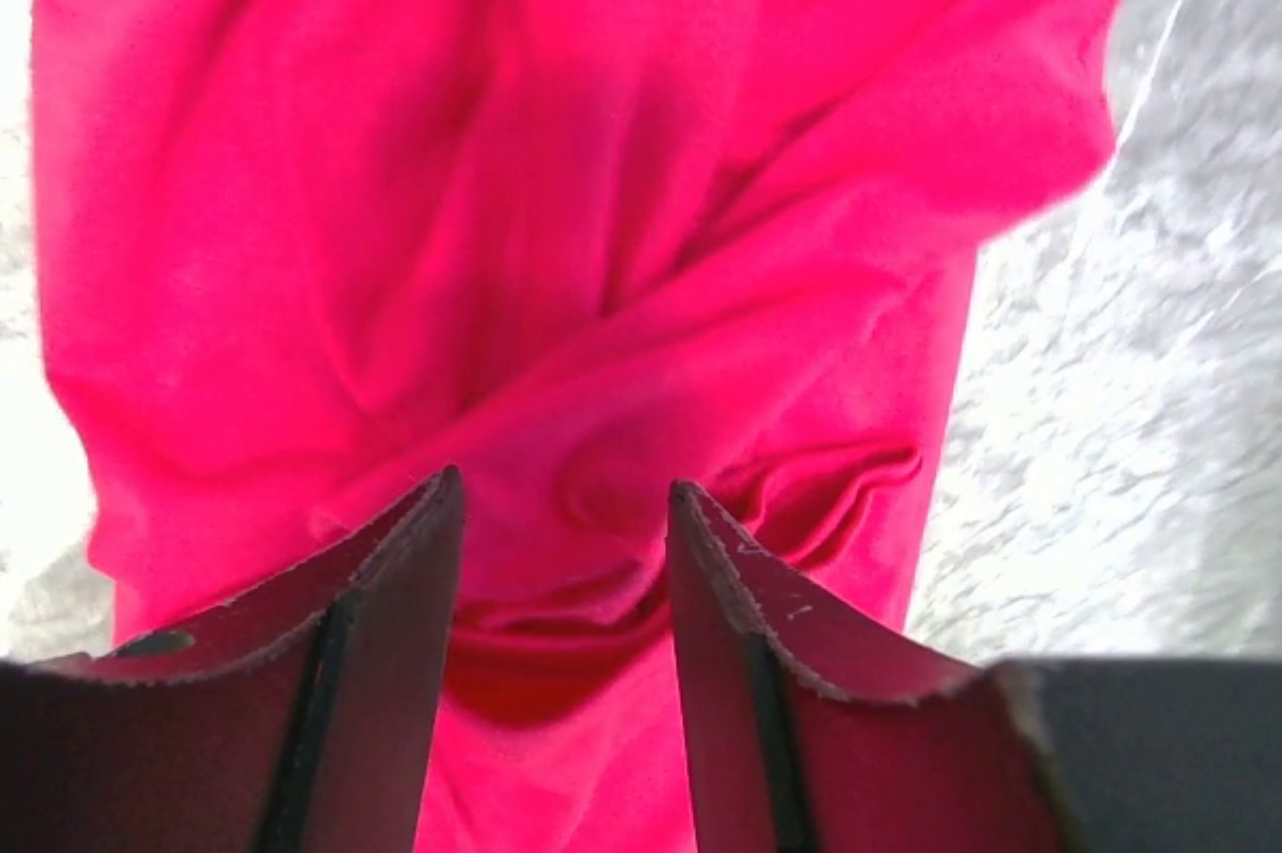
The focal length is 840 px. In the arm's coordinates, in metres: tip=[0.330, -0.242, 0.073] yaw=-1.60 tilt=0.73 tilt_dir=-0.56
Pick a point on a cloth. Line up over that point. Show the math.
Cloth: pixel (583, 190)
Spot straight below the gripper: (521, 457)
Error right in the picture ≈ 0.015 m
Error up in the picture ≈ 0.052 m
Picture right, in the arm's axes = (cos(yaw), sin(yaw)) = (cos(-1.60), sin(-1.60)) = (-0.029, -1.000)
Picture up, in the arm's axes = (-sin(yaw), cos(yaw)) = (1.000, -0.029)
Move = error right × picture right + error up × picture up = 0.015 × (-0.029, -1.000) + 0.052 × (1.000, -0.029) = (0.052, -0.017) m
Target = tip + move = (0.330, -0.242) + (0.052, -0.017) = (0.382, -0.259) m
Distance to move = √(0.052² + (-0.017)²) = 0.055 m
Lined up before the move (within 0.02 m)? 0.055 ≥ 0.02, so no
